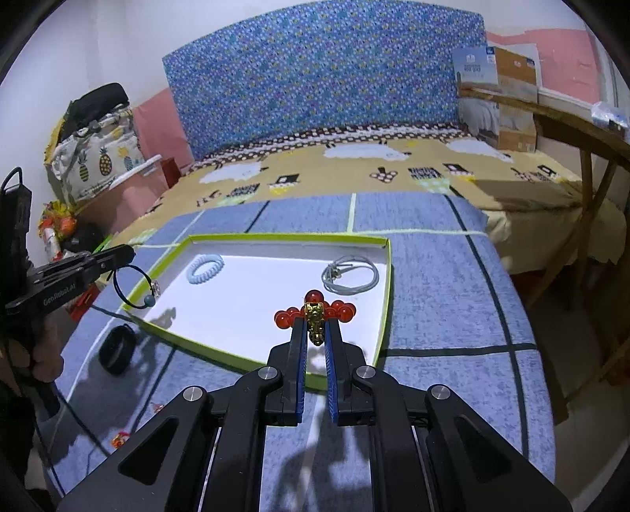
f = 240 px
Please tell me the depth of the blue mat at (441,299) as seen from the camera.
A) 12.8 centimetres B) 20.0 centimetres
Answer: B
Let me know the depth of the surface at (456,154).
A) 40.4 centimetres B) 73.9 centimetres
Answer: B
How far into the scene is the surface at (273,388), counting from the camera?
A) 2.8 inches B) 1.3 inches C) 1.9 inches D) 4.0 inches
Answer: A
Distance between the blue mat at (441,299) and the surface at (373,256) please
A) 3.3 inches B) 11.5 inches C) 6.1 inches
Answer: A
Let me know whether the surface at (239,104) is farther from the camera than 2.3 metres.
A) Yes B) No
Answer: B
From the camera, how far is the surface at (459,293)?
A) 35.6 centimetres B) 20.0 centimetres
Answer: B
